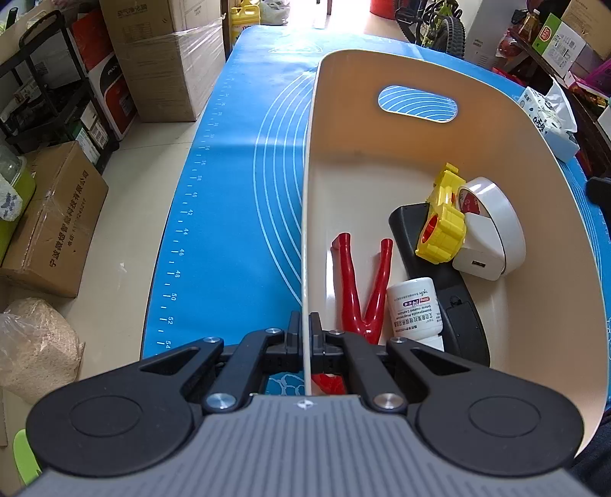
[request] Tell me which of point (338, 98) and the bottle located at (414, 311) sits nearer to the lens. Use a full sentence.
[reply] Between point (338, 98) and the bottle located at (414, 311), the one that comes first in depth is the bottle located at (414, 311).
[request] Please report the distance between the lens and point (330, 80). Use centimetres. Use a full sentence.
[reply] The camera is separated from point (330, 80) by 20.0 cm.
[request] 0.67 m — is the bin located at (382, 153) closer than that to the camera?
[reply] yes
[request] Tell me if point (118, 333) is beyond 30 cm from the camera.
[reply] yes
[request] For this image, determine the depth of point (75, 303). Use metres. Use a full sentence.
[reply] From the lens, point (75, 303) is about 0.612 m away.
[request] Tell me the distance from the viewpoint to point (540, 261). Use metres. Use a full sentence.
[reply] In camera coordinates, point (540, 261) has a depth of 0.183 m.
